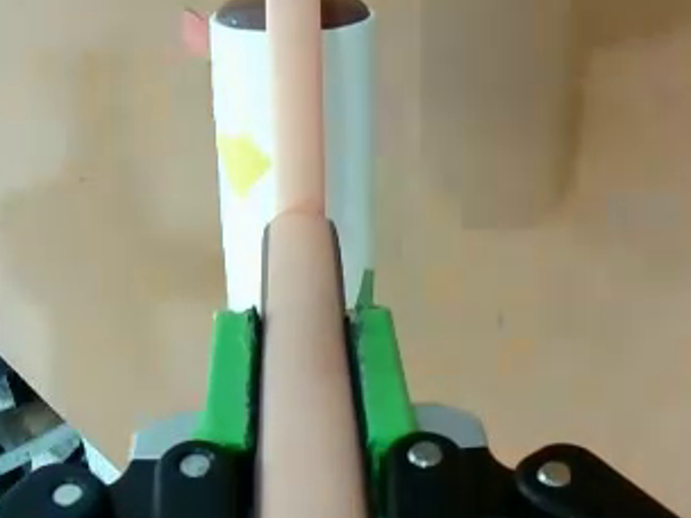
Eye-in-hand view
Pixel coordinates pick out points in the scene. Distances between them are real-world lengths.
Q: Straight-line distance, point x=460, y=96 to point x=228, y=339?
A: 14.4 cm
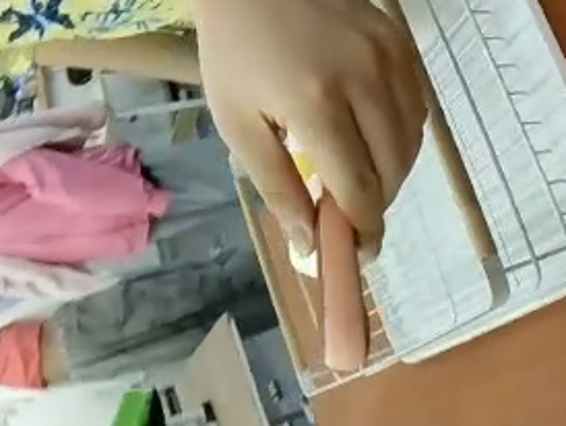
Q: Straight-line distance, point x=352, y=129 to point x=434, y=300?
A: 52.2 cm
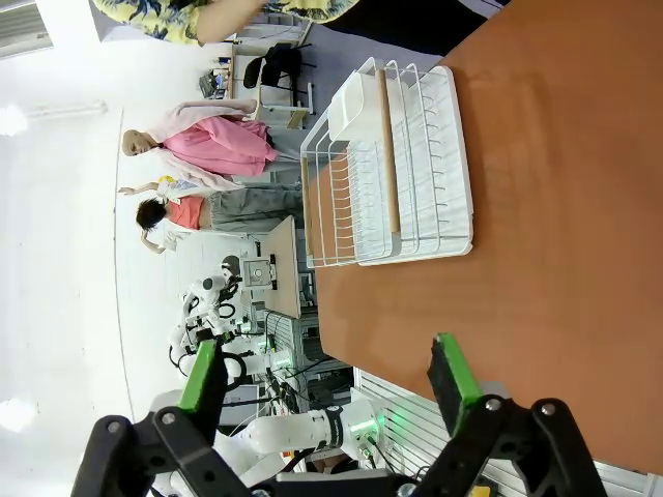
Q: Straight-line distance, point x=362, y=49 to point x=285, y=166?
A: 149.2 cm
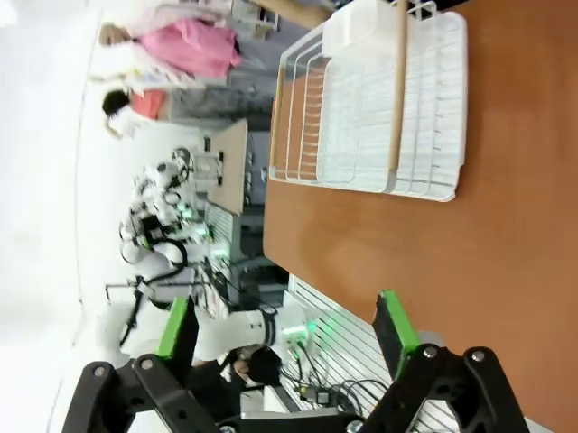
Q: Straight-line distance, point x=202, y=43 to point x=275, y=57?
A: 50.5 cm
